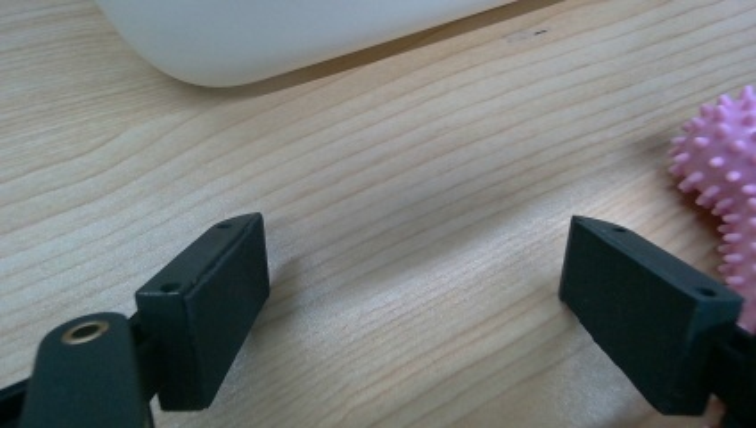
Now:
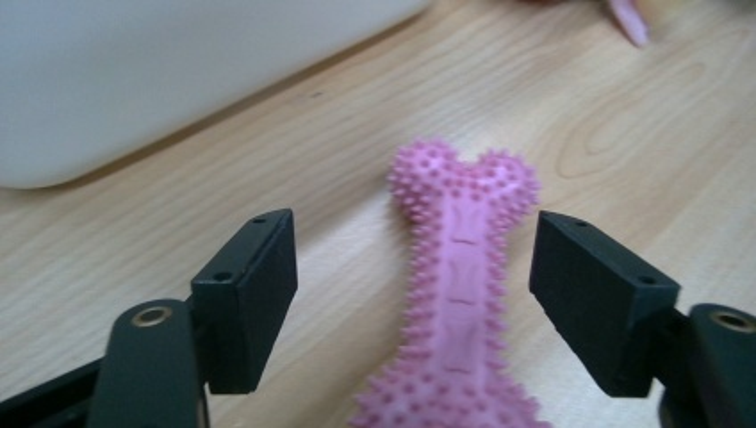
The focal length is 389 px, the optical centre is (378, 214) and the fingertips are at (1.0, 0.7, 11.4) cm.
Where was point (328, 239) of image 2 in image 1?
[569, 214]
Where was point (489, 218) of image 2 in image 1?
out of view
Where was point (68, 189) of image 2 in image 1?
[240, 98]
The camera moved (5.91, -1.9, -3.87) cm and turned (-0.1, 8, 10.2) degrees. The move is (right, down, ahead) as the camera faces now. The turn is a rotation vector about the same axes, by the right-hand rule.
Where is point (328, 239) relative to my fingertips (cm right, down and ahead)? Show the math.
Same point in image 1: (569, 214)
Lens distortion: small
Corrected for the turn = (569, 214) rotated by (0.1, -8, -10.2) degrees = (503, 186)
Shift in x = 503 − 328 = 175 px
Pixels from centre = 503 − 378 = 125 px
Depth = (focal length × move right − pixels from centre × move ahead) ÷ shift = (389 × 5.91 − 125 × (-3.87)) ÷ 175 = (2298.99 − (-483.75)) ÷ 175 = 2782.74 ÷ 175 = 15.9 cm
Right of the camera = (x − centre x) × depth ÷ focal length = (328 − 378) × 15.9 ÷ 389 = -2.0 cm
Down from the camera = (y − centre y) × depth ÷ focal length = (239 − 214) × 15.9 ÷ 389 = 1.0 cm
From the fingertips = (right, down, depth) − fingertips = (-2.0, 1.0, 15.9) − (1.0, 0.7, 11.4) = (-3.0, 0.3, 4.5) cm
Would closing now pinch that exact spot? no
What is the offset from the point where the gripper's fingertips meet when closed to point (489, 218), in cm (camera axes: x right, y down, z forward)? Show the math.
Same point in image 1: out of view, so can't triangulate
Depth ≈ 13.7 cm
Right of the camera = (x − centre x) × depth ÷ focal length = (489 − 378) × 13.7 ÷ 389 = 3.9 cm
Down from the camera = (y − centre y) × depth ÷ focal length = (218 − 214) × 13.7 ÷ 389 = 0.1 cm
From the fingertips = (right, down, depth) − fingertips = (3.9, 0.1, 13.7) − (1.0, 0.7, 11.4) = (2.9, -0.6, 2.3) cm
Would closing now pinch that exact spot? no
